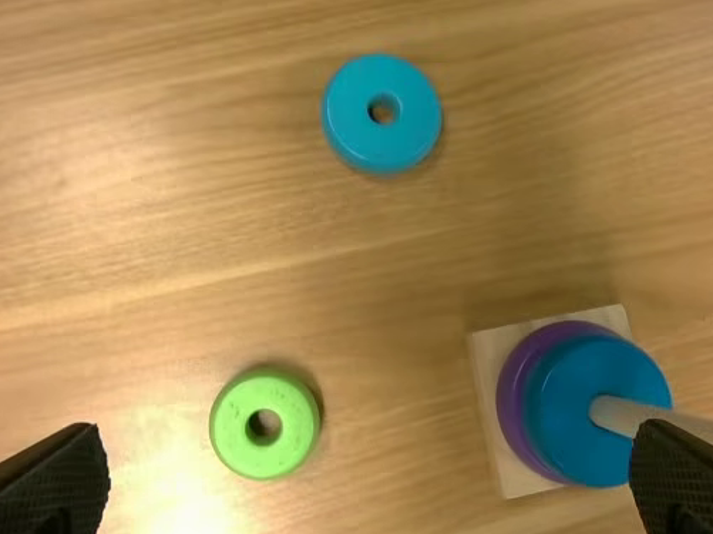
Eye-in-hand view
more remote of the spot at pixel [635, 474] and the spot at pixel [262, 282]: spot at pixel [262, 282]
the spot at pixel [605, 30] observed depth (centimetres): 32.0
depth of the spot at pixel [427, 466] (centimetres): 29.0
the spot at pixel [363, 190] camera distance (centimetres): 29.9
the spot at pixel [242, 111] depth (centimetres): 29.7
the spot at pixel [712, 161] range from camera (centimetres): 31.9
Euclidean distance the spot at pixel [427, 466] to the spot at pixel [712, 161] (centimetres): 23.9
